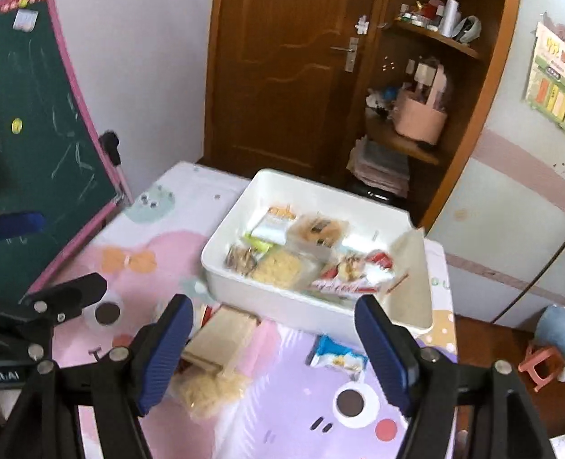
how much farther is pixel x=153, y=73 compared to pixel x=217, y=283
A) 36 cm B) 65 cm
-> B
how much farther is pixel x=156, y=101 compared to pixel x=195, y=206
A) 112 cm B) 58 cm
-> B
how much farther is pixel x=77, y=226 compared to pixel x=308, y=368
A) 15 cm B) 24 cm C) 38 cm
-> B
